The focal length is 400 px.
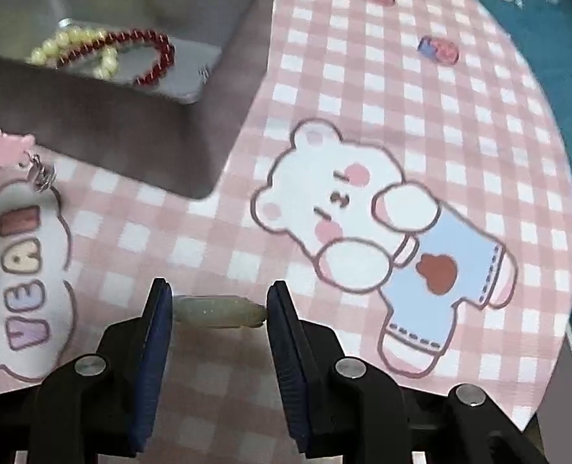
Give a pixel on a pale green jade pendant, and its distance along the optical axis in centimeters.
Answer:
[219, 312], 11.9 centimeters

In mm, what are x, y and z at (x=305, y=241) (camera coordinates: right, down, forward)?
(9, 4, 175)

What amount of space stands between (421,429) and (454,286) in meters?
0.115

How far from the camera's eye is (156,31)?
20.6 centimetres

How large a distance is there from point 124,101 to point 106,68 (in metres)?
0.093

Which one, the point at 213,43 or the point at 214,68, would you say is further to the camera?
the point at 213,43

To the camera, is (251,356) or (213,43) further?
(213,43)

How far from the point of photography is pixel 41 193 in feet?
0.544

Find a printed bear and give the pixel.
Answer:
[356,204]

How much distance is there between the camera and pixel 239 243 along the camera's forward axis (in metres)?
0.171

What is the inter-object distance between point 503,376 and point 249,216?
5.60 inches

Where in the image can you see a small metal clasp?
[42,175]

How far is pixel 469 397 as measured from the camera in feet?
0.241

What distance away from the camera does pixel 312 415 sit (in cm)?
7.4

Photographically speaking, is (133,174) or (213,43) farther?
(213,43)

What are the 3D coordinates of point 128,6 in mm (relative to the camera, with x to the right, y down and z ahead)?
(-86, -128, 191)

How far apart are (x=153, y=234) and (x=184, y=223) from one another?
0.014 metres

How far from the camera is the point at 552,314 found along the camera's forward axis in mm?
175

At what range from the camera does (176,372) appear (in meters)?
0.147

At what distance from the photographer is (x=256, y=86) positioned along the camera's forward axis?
0.628ft
